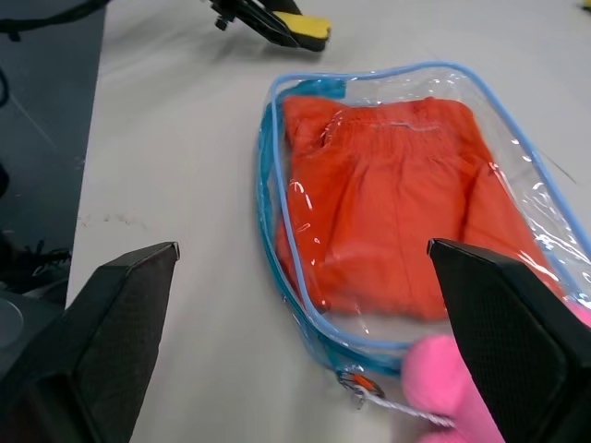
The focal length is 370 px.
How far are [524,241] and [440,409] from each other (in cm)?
13.0

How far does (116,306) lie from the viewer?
6.4cm

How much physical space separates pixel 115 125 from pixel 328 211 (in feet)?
0.741

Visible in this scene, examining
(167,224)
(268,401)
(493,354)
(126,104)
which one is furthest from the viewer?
(126,104)

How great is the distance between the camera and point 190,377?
0.190 metres

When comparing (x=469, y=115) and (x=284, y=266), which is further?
(x=469, y=115)

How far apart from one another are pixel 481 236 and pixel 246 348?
158mm

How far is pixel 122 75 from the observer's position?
0.387m

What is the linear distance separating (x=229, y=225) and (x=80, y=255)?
0.326 ft

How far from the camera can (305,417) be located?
178 mm

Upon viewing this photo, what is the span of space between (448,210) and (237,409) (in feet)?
0.569

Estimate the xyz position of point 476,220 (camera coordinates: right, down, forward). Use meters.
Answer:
(0.120, 0.000, 0.232)

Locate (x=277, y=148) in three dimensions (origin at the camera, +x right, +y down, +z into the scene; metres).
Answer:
(-0.009, -0.053, 0.265)

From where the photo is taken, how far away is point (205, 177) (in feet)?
0.943

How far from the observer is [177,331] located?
0.206 meters

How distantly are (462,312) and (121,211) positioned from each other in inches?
9.68

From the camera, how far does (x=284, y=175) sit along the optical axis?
0.254m

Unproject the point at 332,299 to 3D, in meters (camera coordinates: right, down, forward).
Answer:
(0.024, 0.044, 0.203)

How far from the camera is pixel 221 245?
0.801 feet

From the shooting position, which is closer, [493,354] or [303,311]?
[493,354]

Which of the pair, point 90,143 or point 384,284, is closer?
point 384,284

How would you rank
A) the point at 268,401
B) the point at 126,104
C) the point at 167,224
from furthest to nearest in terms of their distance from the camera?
the point at 126,104 → the point at 167,224 → the point at 268,401

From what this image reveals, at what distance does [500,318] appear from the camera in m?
0.069
